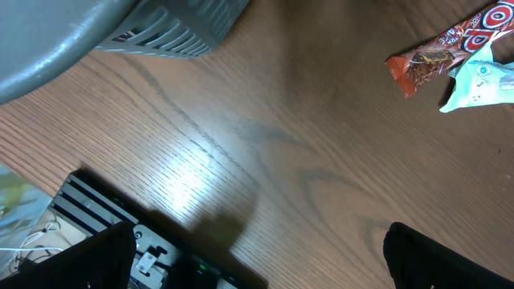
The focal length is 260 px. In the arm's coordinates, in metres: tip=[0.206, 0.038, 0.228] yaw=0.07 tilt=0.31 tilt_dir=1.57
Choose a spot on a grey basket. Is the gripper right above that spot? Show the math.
Grey basket: at (172, 28)
Spot straight below the gripper: (254, 144)
Error right in the picture: about -0.047 m
Error up in the picture: about 0.090 m
Picture right, in the arm's axes = (cos(yaw), sin(yaw)) = (cos(0.07), sin(0.07)) = (0.998, 0.070)
Picture up, in the arm's axes = (-sin(yaw), cos(yaw)) = (-0.070, 0.998)
Move = error right * picture right + error up * picture up = -0.047 * (0.998, 0.070) + 0.090 * (-0.070, 0.998) = (-0.053, 0.087) m
Goal = tip + move = (0.206, 0.038) + (-0.053, 0.087) = (0.153, 0.125) m
Distance to move = sqrt((-0.053)^2 + 0.087^2) = 0.102 m
Lined up (within 0.02 m)? 0.102 >= 0.02, so no
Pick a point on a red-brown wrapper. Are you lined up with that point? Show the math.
Red-brown wrapper: at (418, 65)
Spot straight below the gripper: (254, 144)
Error right in the picture: about 0.192 m
Error up in the picture: about 0.098 m
Picture right, in the arm's axes = (cos(yaw), sin(yaw)) = (cos(0.07), sin(0.07)) = (0.998, 0.070)
Picture up, in the arm's axes = (-sin(yaw), cos(yaw)) = (-0.070, 0.998)
Move = error right * picture right + error up * picture up = 0.192 * (0.998, 0.070) + 0.098 * (-0.070, 0.998) = (0.185, 0.111) m
Goal = tip + move = (0.206, 0.038) + (0.185, 0.111) = (0.391, 0.149) m
Distance to move = sqrt(0.185^2 + 0.111^2) = 0.216 m
Lined up (within 0.02 m)? 0.216 >= 0.02, so no
